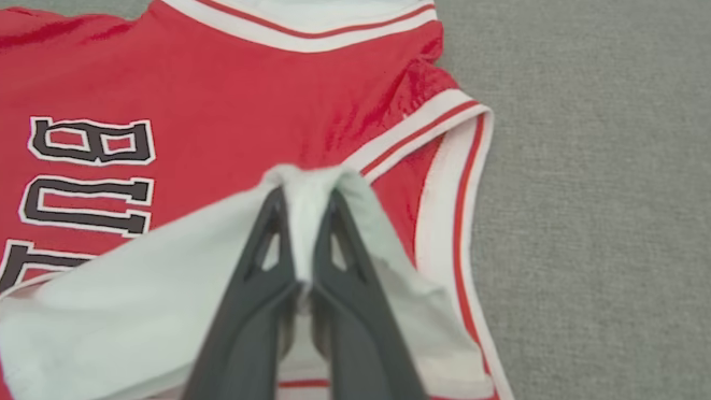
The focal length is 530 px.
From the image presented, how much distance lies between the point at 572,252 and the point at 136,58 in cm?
22.8

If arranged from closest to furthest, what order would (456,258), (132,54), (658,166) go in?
(456,258) < (658,166) < (132,54)

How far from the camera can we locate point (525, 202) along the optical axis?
0.740 ft

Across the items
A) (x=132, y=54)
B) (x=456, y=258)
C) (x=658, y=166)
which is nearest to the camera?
(x=456, y=258)

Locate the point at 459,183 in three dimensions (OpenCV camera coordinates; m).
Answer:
(0.043, -0.007, 0.225)

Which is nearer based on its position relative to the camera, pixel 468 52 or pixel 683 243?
pixel 683 243

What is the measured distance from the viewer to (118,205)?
0.22 meters

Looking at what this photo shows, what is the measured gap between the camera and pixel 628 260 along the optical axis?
214 mm

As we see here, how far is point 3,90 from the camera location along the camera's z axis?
0.840 ft

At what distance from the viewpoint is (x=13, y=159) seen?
0.23m

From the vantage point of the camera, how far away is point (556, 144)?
24.1 centimetres

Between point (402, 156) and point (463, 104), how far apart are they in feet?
0.12

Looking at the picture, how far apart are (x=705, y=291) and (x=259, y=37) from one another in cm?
22.8

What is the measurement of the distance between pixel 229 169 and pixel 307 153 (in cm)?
3.5

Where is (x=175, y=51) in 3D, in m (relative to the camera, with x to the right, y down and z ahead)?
(-0.095, -0.080, 0.269)

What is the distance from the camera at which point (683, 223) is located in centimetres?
22.3

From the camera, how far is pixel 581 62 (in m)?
0.27

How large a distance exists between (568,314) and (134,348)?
153 mm

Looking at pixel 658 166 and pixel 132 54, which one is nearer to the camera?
pixel 658 166

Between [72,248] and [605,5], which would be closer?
[72,248]

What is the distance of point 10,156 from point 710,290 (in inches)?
11.98

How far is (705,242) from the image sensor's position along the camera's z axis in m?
0.22

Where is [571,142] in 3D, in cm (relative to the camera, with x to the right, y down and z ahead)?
(9.6, -2.6, 24.2)
